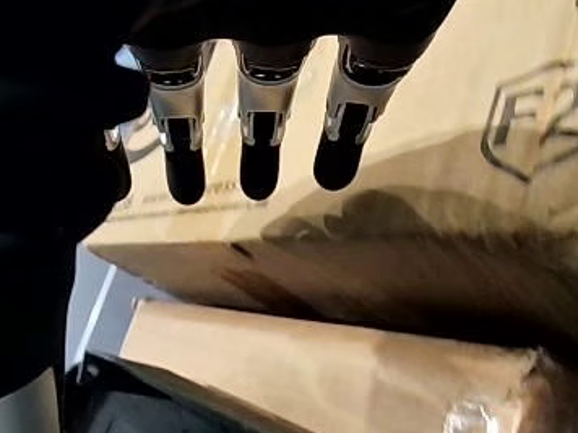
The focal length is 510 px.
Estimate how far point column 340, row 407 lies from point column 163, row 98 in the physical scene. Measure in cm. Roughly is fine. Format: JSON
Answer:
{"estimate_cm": 15}
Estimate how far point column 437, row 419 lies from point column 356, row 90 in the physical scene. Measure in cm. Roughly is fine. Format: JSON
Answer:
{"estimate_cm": 13}
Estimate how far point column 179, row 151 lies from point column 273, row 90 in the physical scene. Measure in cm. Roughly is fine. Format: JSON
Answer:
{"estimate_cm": 4}
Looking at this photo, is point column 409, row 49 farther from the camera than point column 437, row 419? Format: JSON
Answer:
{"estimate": false}
